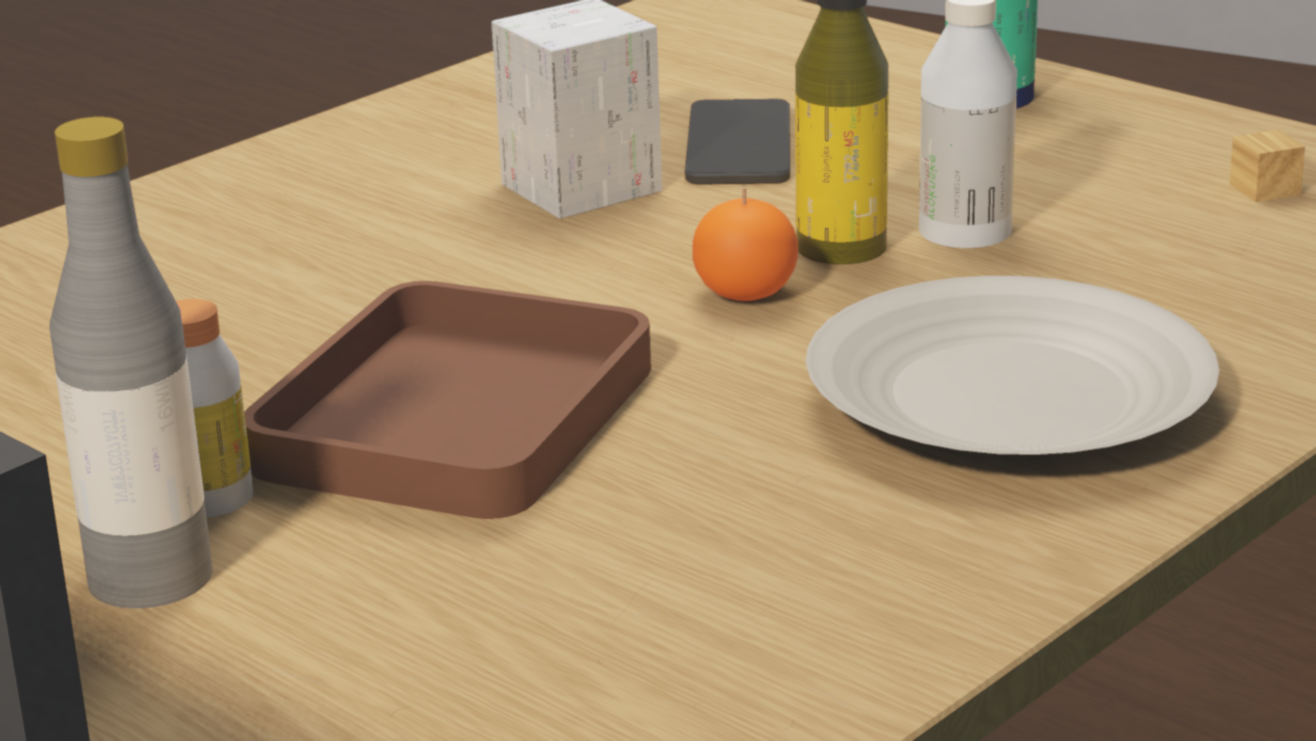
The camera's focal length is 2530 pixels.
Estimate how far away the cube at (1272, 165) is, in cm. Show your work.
True size ≈ 4.4 cm
Edges: (1231, 163), (1303, 168)
Apparent size = √((1303 - 1231)² + (168 - 163)²) = 72 px
Distance = focal length · true size / apparent size = 2530 · 4.4 / 72 = 154.6 cm
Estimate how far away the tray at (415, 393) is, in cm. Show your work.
True size ≈ 17.5 cm
Edges: (285, 376), (607, 420)
Apparent size = √((607 - 285)² + (420 - 376)²) = 325 px
Distance = focal length · true size / apparent size = 2530 · 17.5 / 325 = 136.2 cm
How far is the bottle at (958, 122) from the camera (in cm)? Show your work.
True size ≈ 5.7 cm
Edges: (920, 122), (1014, 124)
Apparent size = √((1014 - 920)² + (124 - 122)²) = 94 px
Distance = focal length · true size / apparent size = 2530 · 5.7 / 94 = 153.4 cm
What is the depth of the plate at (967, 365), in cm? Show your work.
True size ≈ 21.9 cm
Edges: (806, 365), (1217, 365)
Apparent size = 1217 - 806 = 411 px
Distance = focal length · true size / apparent size = 2530 · 21.9 / 411 = 134.8 cm
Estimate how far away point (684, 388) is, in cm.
139.4
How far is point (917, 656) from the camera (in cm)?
114.3
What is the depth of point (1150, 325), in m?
1.406
